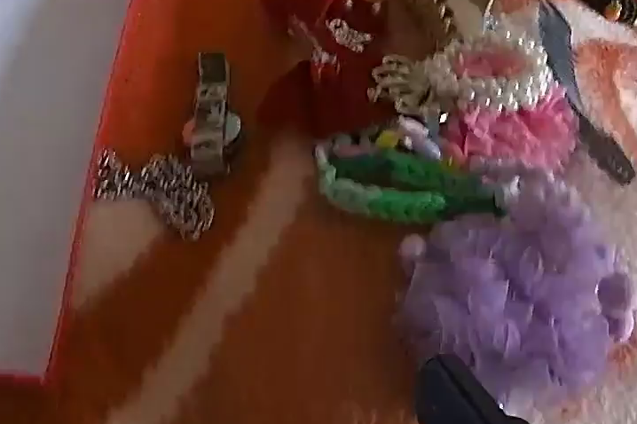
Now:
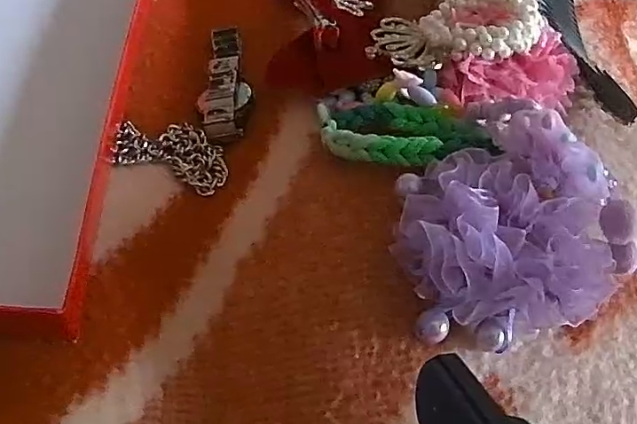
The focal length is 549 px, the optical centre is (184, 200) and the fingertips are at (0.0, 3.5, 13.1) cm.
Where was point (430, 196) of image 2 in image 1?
[437, 264]
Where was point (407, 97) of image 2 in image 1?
[409, 146]
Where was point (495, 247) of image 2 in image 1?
[506, 328]
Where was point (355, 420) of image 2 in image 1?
out of view
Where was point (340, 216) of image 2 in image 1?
[336, 274]
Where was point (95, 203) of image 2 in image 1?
[80, 240]
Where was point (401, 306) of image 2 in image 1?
[401, 377]
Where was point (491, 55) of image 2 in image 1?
[498, 109]
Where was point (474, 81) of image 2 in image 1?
[478, 135]
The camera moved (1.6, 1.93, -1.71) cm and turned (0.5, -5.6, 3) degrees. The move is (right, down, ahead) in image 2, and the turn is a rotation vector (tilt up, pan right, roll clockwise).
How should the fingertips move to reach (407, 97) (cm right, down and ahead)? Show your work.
Match in image 1: (409, 146)
Lens distortion: significant, but it mostly cancels in the depth
Without the rotation = (409, 146) rotated by (-0.5, 5.6, -3) degrees = (471, 135)
Parallax in x = 471 − 407 = 64 px
Pixels from centre = 471 − 184 = 287 px
Depth = (focal length × move right − pixels from centre × move ahead) ÷ parallax = (549 × 1.6 − 287 × (-1.71)) ÷ 64 = (878.4 − (-490.77)) ÷ 64 = 1369.17 ÷ 64 = 21.4 cm
Right of the camera ≈ 9.4 cm
Down from the camera ≈ -4.3 cm
Offset = (right, down, depth) − fingertips = (9.4, -4.3, 21.4) − (0.0, 3.5, 13.1) = (9.4, -7.8, 8.3) cm
Would closing now pinch that exact spot? no
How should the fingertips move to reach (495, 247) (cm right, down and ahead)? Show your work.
Match in image 1: (506, 328)
Lens distortion: too large to triangulate
Depth by eye ≈ 14.5 cm
Right of the camera ≈ 9.3 cm
Down from the camera ≈ 1.4 cm
Offset = (right, down, depth) − fingertips = (9.3, 1.4, 14.5) − (0.0, 3.5, 13.1) = (9.3, -2.1, 1.4) cm
Would closing now pinch that exact spot? no
